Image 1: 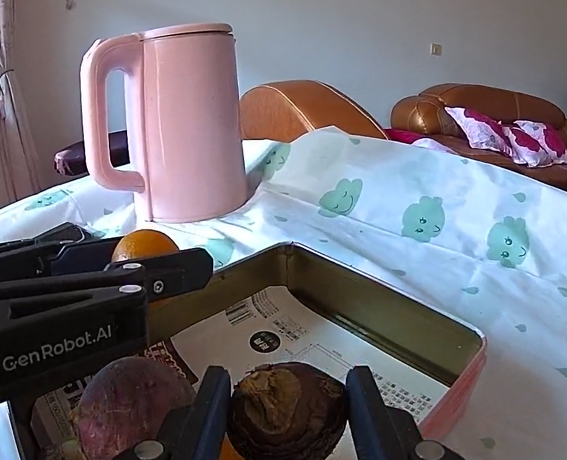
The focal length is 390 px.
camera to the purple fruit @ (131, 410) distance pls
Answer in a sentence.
The depth of the purple fruit @ (131, 410) is 10.8 centimetres.

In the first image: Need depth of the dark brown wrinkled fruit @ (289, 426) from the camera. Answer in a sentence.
From the look of it, the dark brown wrinkled fruit @ (289, 426) is 9.5 centimetres from the camera.

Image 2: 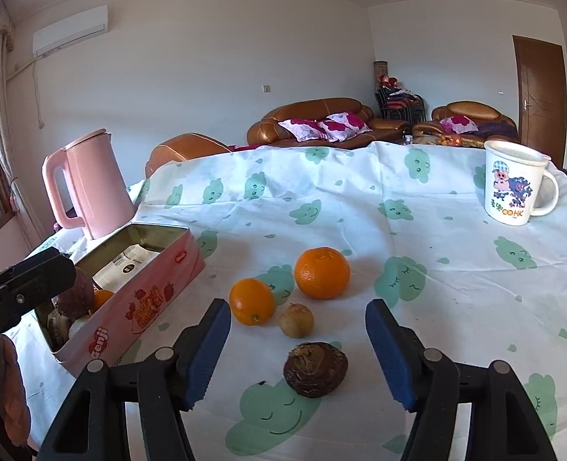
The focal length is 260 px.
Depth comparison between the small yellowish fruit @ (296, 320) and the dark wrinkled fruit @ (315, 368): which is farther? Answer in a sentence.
Of the small yellowish fruit @ (296, 320) and the dark wrinkled fruit @ (315, 368), the one farther from the camera is the small yellowish fruit.

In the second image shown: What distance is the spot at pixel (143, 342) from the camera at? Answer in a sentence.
From the lens, the spot at pixel (143, 342) is about 18.9 centimetres away.

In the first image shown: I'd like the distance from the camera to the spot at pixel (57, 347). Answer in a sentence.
The z-distance from the camera to the spot at pixel (57, 347) is 7.9 centimetres.

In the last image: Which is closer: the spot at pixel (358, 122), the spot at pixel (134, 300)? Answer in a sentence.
Checking the spot at pixel (358, 122) against the spot at pixel (134, 300), the one with less depth is the spot at pixel (134, 300).

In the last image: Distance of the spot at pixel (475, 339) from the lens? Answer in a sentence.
The camera is separated from the spot at pixel (475, 339) by 13.1 centimetres.

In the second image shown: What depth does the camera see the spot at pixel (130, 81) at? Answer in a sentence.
The spot at pixel (130, 81) is at a depth of 180.8 centimetres.

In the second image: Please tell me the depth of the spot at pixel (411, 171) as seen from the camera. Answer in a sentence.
The camera is separated from the spot at pixel (411, 171) by 36.2 centimetres.

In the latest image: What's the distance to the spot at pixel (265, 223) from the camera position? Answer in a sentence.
Measured from the camera, the spot at pixel (265, 223) is 34.8 centimetres away.

